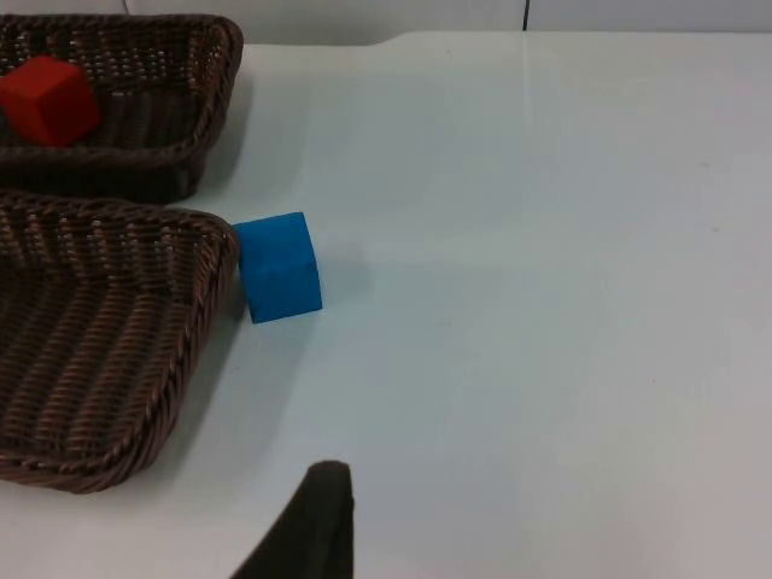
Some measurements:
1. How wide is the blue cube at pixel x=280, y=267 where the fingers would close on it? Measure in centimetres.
4.9 cm
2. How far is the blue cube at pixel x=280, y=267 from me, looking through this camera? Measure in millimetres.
466 mm
